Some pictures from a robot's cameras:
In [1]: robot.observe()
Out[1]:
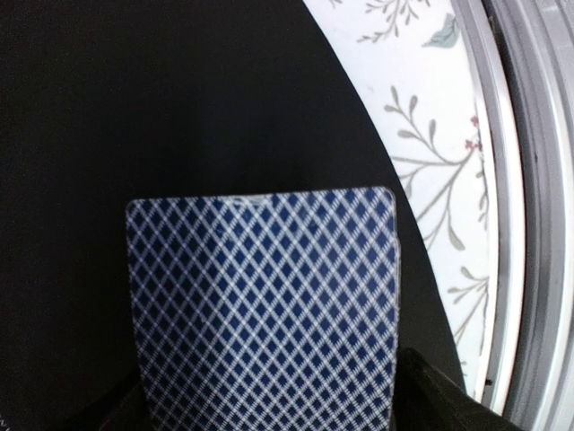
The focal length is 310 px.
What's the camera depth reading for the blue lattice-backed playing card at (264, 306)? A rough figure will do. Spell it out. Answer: Sixty-two millimetres
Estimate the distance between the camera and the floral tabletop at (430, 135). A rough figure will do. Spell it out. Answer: Ninety-eight millimetres
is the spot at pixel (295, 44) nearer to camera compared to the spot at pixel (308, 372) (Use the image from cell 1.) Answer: No
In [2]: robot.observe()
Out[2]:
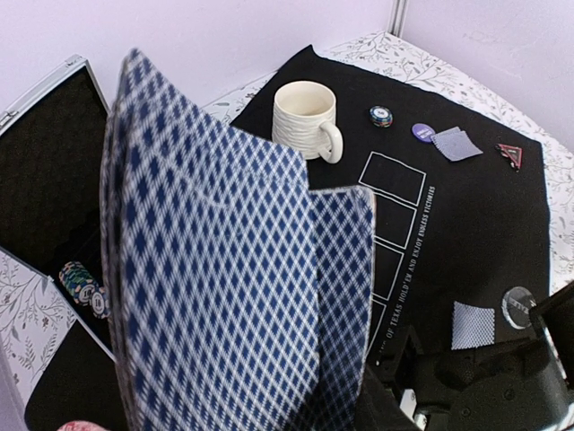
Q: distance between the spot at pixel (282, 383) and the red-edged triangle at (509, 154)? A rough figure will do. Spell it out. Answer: Six hundred thirteen millimetres
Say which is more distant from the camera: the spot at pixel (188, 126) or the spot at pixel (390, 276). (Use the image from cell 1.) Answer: The spot at pixel (188, 126)
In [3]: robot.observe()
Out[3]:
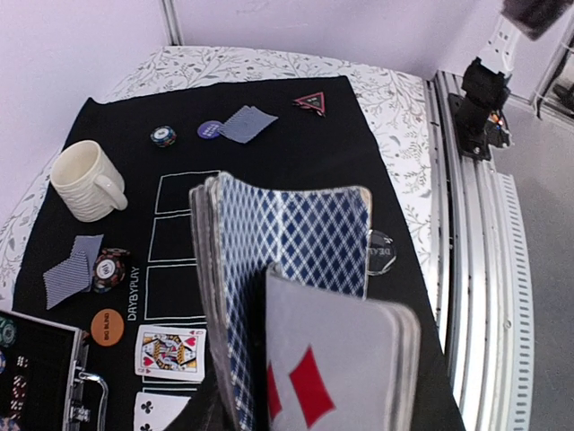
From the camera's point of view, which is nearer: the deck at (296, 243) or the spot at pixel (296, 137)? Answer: The deck at (296, 243)
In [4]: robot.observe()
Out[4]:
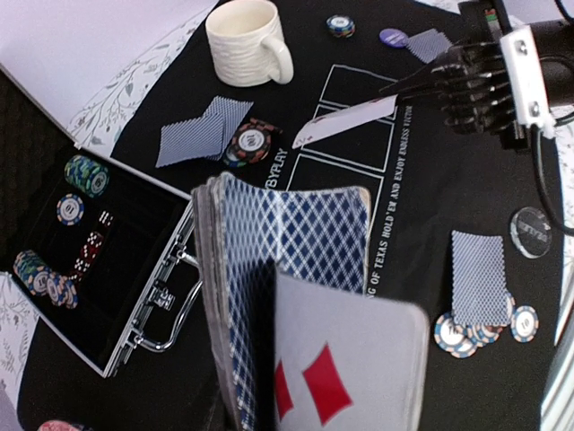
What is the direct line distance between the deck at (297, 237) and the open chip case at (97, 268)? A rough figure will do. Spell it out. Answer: Three hundred six millimetres
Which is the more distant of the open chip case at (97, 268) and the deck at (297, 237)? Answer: The open chip case
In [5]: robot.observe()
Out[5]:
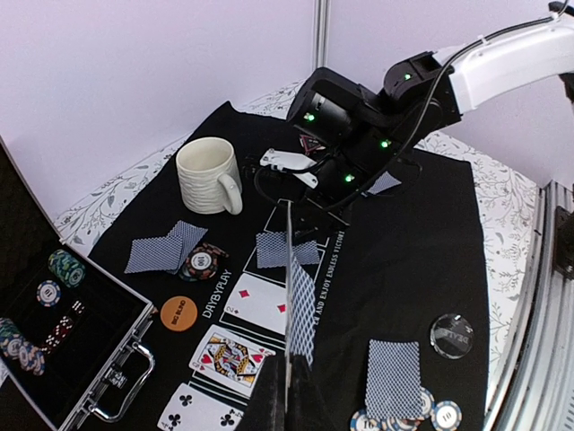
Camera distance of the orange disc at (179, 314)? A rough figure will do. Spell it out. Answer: Three hundred fifty-three millimetres
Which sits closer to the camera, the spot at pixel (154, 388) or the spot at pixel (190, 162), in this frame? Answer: The spot at pixel (154, 388)
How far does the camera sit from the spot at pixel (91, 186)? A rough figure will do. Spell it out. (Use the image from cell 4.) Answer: Three hundred ten millimetres
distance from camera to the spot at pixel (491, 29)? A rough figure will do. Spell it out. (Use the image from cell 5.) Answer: Four hundred eighty-three millimetres
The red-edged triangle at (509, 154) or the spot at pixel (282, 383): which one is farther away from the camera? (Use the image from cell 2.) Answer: The red-edged triangle at (509, 154)
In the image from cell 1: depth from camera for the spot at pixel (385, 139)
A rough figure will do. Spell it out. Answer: Ninety-eight millimetres
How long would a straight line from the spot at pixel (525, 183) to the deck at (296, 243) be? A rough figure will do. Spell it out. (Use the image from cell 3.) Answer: Five hundred seventy-seven millimetres
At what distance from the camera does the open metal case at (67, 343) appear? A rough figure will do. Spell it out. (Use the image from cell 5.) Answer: Three hundred one millimetres
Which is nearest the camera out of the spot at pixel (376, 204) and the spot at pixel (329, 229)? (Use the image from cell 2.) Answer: The spot at pixel (329, 229)
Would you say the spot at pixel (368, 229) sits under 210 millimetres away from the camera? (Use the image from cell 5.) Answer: No
